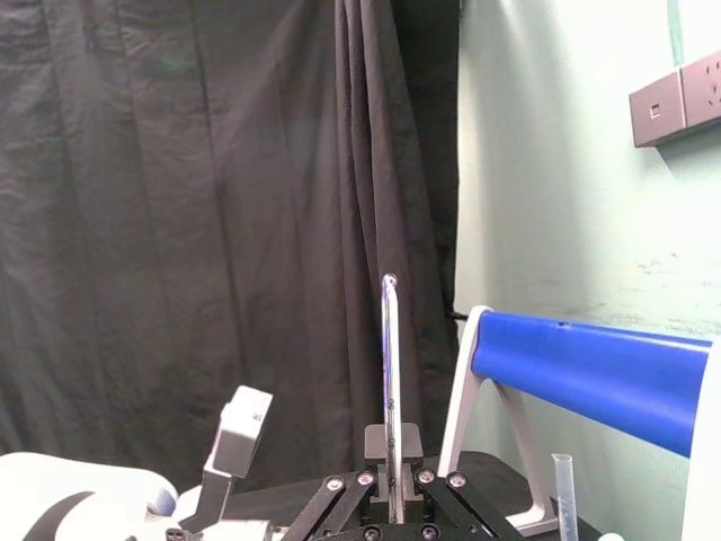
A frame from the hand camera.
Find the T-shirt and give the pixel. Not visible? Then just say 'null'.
null
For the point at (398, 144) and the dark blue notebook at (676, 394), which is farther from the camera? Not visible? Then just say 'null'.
null
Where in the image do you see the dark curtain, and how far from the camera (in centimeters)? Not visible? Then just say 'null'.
(170, 225), 115.4 cm
